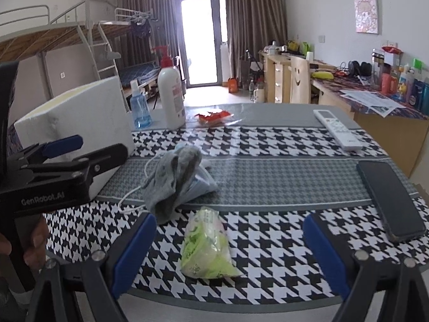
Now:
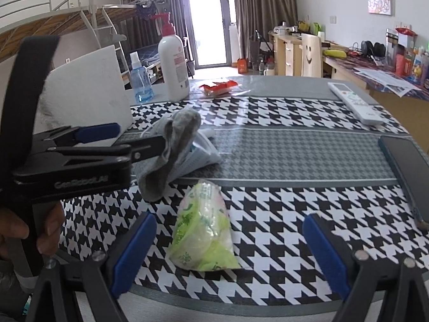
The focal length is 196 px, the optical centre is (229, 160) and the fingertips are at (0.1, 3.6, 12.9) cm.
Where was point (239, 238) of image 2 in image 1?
[236, 253]
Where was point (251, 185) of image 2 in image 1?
[244, 209]
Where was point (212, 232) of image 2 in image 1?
[215, 248]
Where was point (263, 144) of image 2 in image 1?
[253, 174]
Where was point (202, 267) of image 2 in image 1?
[208, 275]
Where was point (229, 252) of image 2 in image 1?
[229, 263]
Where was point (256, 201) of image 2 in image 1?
[248, 223]
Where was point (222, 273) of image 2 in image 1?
[223, 281]
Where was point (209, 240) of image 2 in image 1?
[214, 254]
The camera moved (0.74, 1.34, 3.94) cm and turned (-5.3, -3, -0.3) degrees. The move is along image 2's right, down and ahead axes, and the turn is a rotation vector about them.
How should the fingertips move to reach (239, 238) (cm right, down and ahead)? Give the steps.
Same point in image 1: (236, 253)
Lens distortion: small
With the camera's turn undone = (236, 253) rotated by (5.3, 3, 0.3) degrees = (245, 232)
Shift in x = 245 − 239 = 6 px, too small to triangulate
Depth ≈ 14.8 cm
Right of the camera ≈ 0.9 cm
Down from the camera ≈ 6.3 cm
From the fingertips = (right, down, depth) − fingertips = (0.9, 6.3, 14.8) − (0.1, 3.6, 12.9) = (0.8, 2.7, 1.9) cm
Between the fingers? no
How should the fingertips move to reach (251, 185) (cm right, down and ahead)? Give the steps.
Same point in image 1: (244, 209)
Lens distortion: small
With the camera's turn undone = (244, 209) rotated by (5.3, 3, 0.3) degrees = (254, 190)
Shift in y = 190 − 185 = 5 px, too small to triangulate
Depth ≈ 19.3 cm
Right of the camera = (x − centre x) × depth / focal length = (251 − 229) × 19.3 / 196 = 2.2 cm
Down from the camera = (y − centre y) × depth / focal length = (185 − 160) × 19.3 / 196 = 2.5 cm
From the fingertips = (right, down, depth) − fingertips = (2.2, 2.5, 19.3) − (0.1, 3.6, 12.9) = (2.1, -1.1, 6.4) cm
Between the fingers? no
